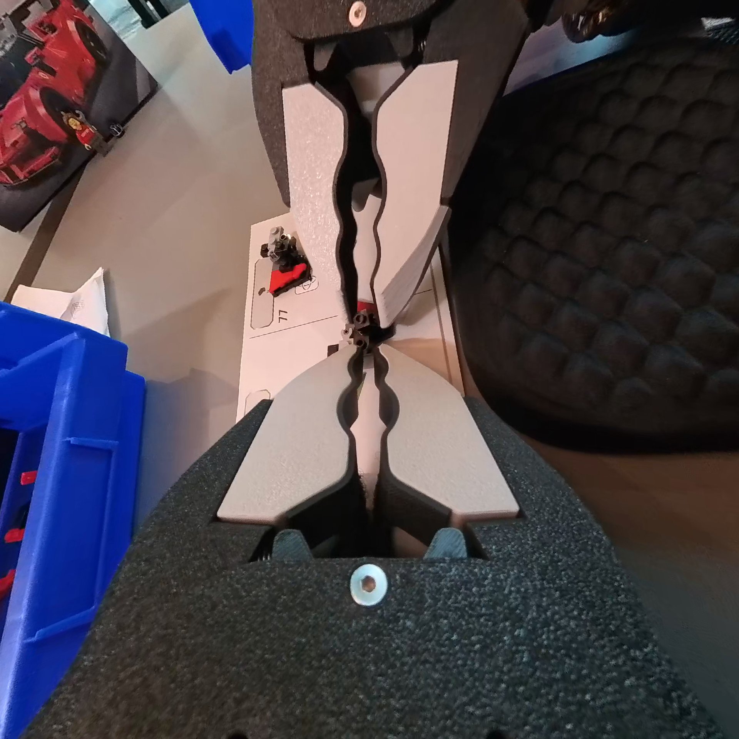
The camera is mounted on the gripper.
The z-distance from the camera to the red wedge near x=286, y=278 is 7.5 in.
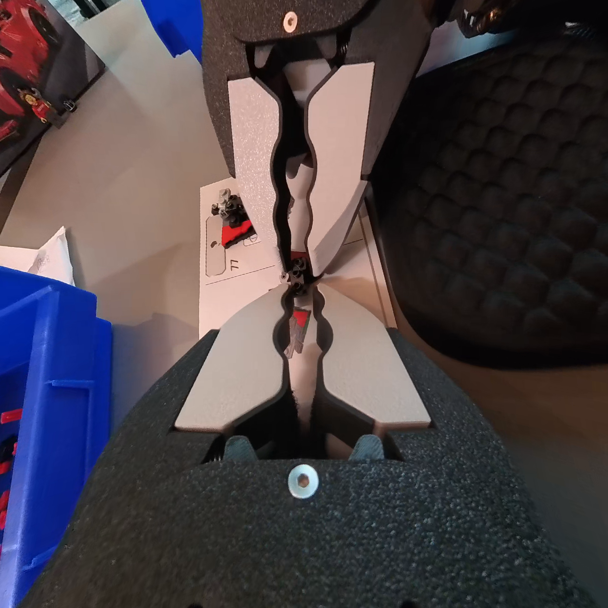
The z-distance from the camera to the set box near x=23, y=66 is 12.3 in.
